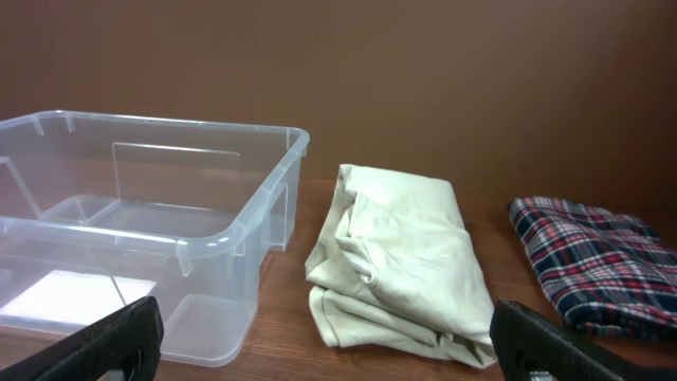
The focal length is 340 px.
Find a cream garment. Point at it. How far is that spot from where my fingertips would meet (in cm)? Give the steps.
Where the fingertips would meet: at (334, 315), depth: about 9.5 cm
Cream garment: at (400, 297), depth: about 28.1 cm
Forward = object depth - fingertip depth = 28.1 - 9.5 = 18.6 cm
Right of the fingertips: about 5.3 cm
Down from the fingertips: about 5.4 cm
Distance = sqrt(forward^2 + right^2 + down^2) = sqrt(18.6^2 + 5.3^2 + 5.4^2) = 20.1 cm
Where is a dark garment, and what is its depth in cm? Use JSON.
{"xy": [603, 262], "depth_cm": 36.1}
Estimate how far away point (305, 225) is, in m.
0.491
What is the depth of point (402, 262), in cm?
31.3
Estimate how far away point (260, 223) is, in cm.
28.1
